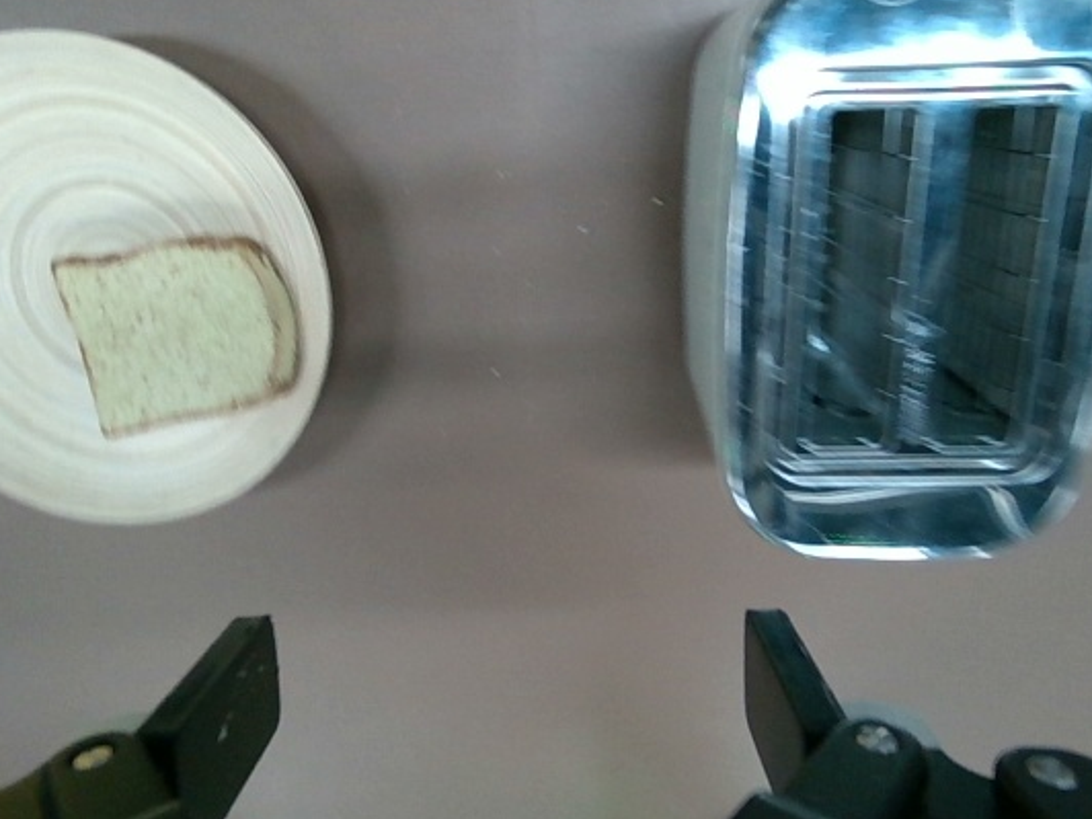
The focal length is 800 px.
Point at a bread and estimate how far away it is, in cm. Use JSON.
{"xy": [185, 325], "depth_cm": 48.1}
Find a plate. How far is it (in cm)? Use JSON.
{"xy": [54, 144], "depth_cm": 47.8}
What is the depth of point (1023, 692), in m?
0.574
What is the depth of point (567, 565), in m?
0.560
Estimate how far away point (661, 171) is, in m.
0.477
